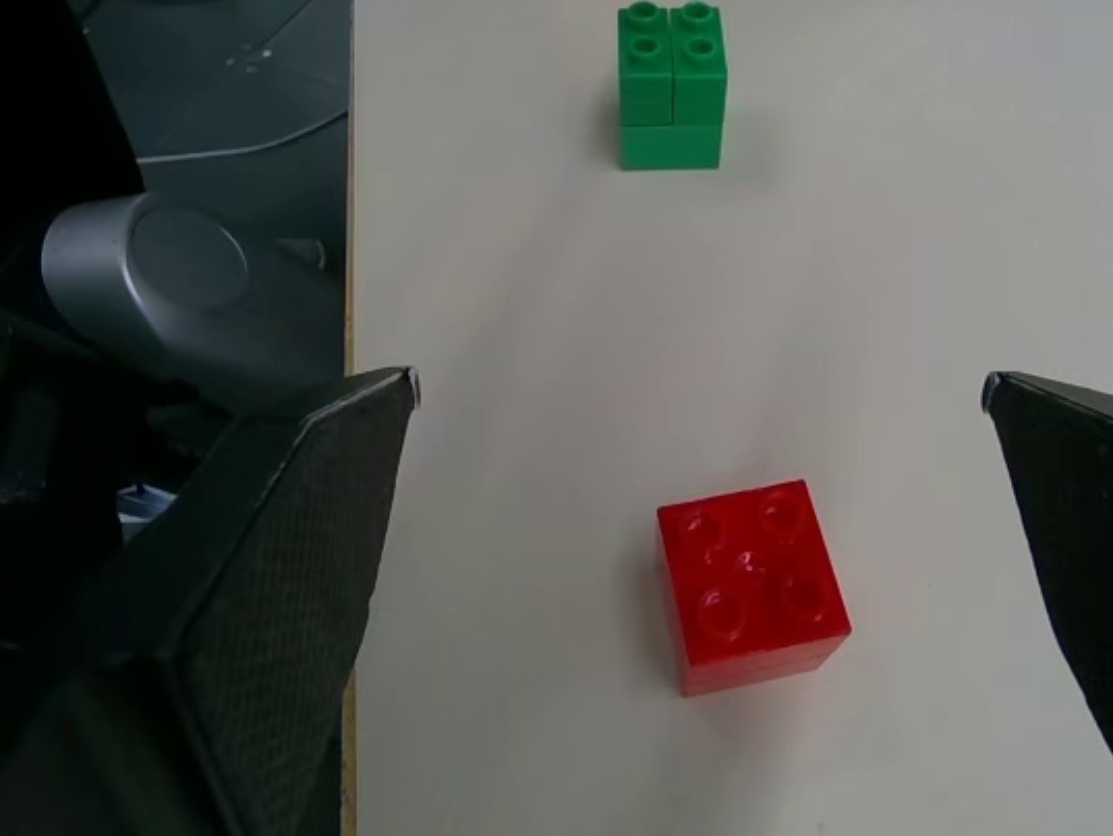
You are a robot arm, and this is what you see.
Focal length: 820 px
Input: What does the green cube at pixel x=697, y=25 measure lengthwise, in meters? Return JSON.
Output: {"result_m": 0.034}
